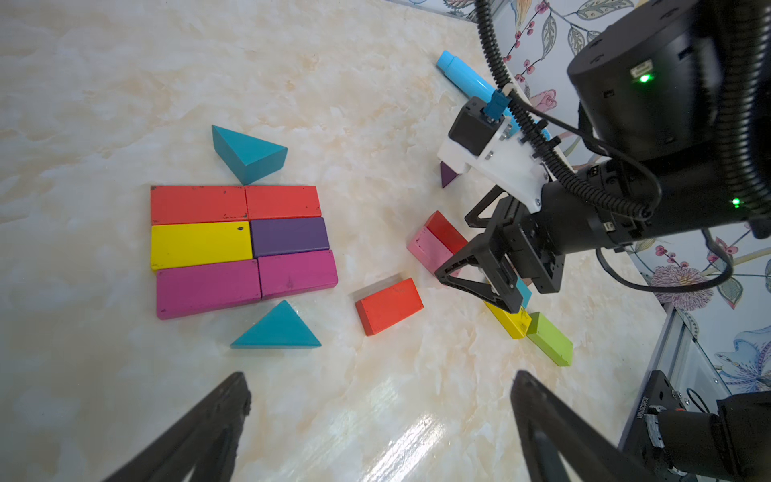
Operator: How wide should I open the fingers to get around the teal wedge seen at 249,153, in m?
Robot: 0.035 m
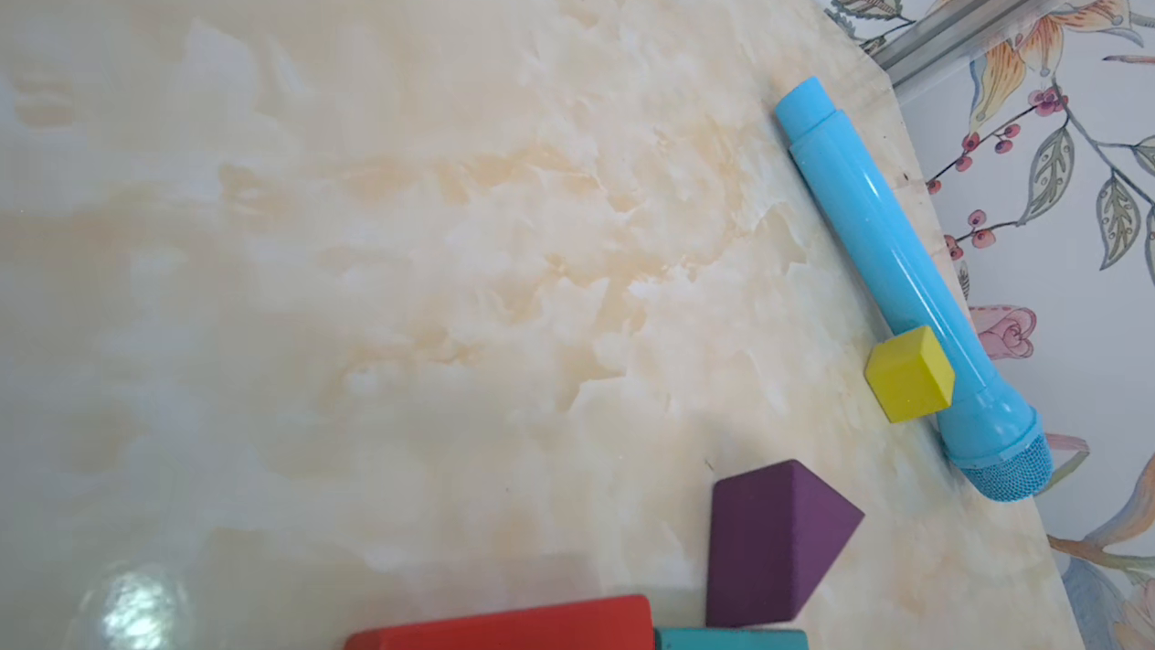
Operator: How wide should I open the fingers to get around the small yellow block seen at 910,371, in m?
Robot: 0.037 m
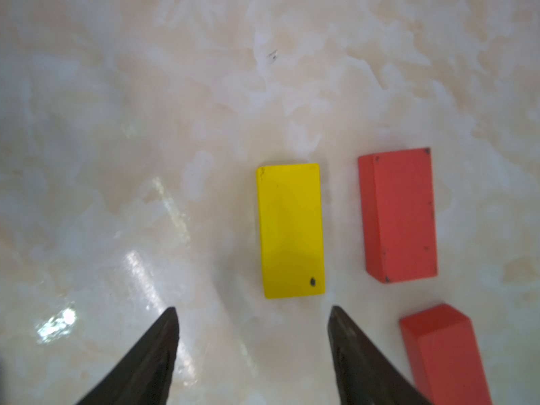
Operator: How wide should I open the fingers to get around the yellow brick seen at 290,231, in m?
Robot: 0.030 m
